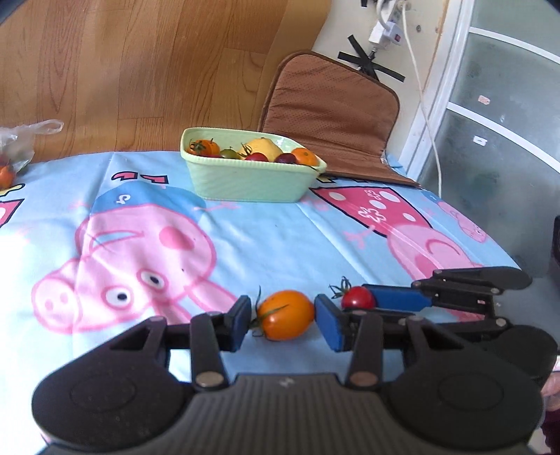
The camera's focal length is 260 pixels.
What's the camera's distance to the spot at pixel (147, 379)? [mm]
52
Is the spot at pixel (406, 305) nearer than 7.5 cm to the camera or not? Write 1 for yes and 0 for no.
0
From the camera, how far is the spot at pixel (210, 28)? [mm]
316
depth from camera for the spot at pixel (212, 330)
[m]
0.088
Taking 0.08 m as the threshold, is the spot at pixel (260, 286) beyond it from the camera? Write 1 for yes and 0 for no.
1
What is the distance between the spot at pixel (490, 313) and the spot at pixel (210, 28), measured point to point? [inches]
20.2
